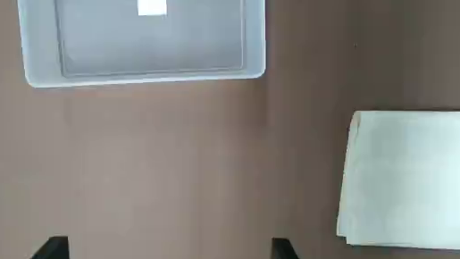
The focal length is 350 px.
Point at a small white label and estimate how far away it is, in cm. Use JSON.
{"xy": [152, 3], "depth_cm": 54.7}
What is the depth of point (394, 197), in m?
0.57
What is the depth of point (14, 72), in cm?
55.9
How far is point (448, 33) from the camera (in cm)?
54.5
